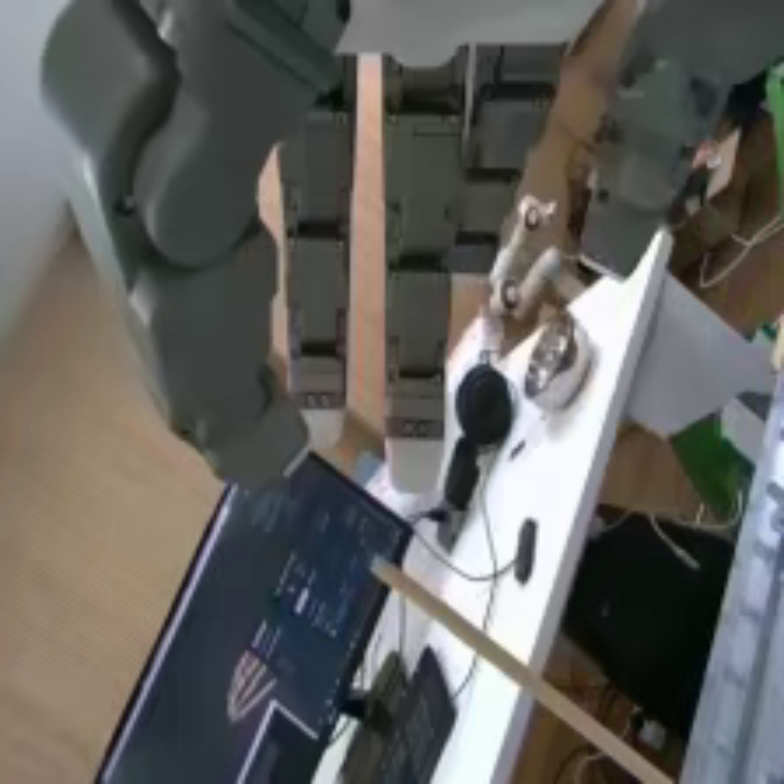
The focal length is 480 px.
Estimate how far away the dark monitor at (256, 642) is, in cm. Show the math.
Physical size ≈ 31.3 cm
Edge pixels: (175, 606), (347, 684)
Size in the image = √((347 - 175)² + (684 - 606)²) = 189 px
Distance from the camera = focal length · physical size / size in the image = 480 · 31.3 / 189 = 79.5 cm
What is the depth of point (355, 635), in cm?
81.2
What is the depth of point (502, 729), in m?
0.492
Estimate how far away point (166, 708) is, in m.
0.799
